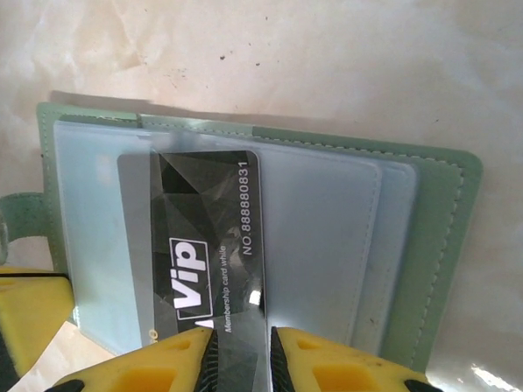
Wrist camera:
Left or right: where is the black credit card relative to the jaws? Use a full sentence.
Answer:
Aligning the TCP with the black credit card requires a shift to the left.
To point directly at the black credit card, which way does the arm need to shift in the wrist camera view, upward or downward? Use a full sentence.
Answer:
In the camera picture, the jaws need to travel toward the black credit card by going up.
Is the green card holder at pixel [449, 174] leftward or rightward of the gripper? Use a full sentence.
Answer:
Compared with the jaws, the green card holder is off to the right.
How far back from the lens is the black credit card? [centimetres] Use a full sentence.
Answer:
In this image, the depth of the black credit card is roughly 10.9cm.
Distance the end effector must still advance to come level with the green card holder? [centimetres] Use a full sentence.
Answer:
The remaining forward travel before the fingers are even with the green card holder is 0.8cm.
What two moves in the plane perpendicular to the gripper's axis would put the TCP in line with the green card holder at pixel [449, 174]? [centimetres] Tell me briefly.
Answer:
Move 4.8cm right and 4.6cm up.
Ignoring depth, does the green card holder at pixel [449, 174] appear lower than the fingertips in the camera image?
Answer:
No.
